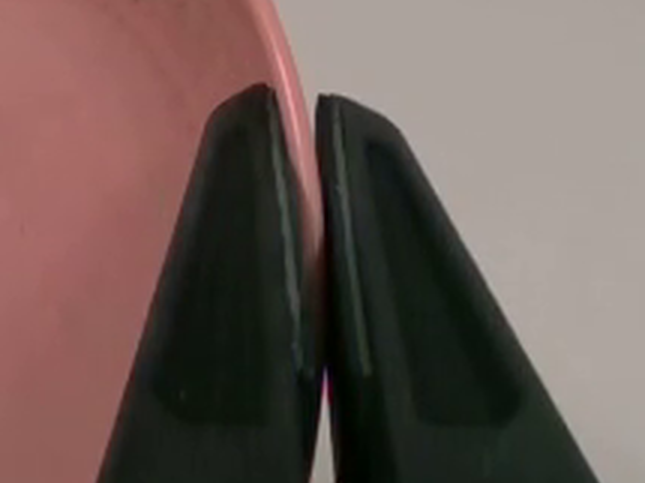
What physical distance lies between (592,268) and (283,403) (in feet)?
1.35

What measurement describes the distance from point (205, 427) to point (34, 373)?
7.8 cm

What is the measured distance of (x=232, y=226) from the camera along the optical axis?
95 mm

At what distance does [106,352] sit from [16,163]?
0.04 metres

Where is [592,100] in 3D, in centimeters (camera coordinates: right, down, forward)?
(14.6, -7.8, 54.8)

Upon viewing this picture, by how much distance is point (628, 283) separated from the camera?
18.43 inches

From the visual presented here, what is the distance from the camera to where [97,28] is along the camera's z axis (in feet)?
0.48

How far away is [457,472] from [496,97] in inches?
18.90

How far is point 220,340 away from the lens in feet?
0.28

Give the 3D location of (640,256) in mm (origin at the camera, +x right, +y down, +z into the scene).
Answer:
(147, 6, 479)

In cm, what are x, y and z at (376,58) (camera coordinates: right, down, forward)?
(2.9, -10.3, 54.7)

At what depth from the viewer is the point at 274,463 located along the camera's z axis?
0.07 meters

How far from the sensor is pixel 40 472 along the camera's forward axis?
0.14m

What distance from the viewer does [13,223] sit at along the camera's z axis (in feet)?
0.50

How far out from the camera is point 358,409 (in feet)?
0.27

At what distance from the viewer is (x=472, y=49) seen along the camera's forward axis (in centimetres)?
55.6
